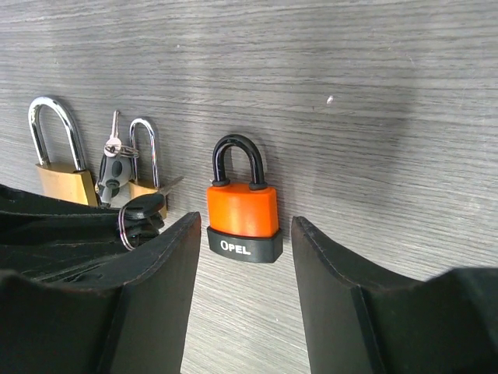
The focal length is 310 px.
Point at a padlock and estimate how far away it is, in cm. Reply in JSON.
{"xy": [244, 233], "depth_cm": 17.2}
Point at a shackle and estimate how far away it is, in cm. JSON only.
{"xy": [40, 101], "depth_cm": 24.1}
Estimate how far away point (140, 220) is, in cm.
17.5
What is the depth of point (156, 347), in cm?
8.2
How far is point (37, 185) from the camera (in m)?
0.312
